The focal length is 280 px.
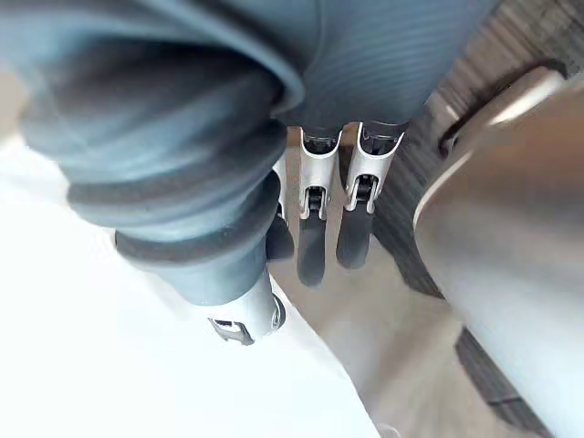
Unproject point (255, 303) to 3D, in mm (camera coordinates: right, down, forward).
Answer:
(-10, 24, 90)

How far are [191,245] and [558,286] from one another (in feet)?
0.260

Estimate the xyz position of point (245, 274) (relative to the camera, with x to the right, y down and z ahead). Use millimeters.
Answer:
(-11, 12, 76)

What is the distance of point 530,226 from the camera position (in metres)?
0.063

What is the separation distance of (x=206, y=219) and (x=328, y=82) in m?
0.049

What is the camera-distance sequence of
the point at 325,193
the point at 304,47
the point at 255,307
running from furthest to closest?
1. the point at 325,193
2. the point at 255,307
3. the point at 304,47

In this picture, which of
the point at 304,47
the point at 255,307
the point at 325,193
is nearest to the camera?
the point at 304,47

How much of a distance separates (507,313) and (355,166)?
7.9 centimetres

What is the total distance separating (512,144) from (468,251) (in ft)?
0.102

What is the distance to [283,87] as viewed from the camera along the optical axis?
60 millimetres

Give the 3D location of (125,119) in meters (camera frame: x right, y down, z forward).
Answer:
(-0.024, -0.017, 0.042)

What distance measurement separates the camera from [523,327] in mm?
64

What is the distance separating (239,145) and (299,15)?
0.087ft

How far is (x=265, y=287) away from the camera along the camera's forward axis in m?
0.093

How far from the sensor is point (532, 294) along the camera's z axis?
62 millimetres

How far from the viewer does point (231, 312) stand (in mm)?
86

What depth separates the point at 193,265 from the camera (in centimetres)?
6.2

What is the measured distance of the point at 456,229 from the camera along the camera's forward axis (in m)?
0.078

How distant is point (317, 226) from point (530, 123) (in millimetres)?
103

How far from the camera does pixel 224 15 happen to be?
0.148 feet

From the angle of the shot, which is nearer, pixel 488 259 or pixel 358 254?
pixel 488 259

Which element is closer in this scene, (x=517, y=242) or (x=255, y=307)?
(x=517, y=242)
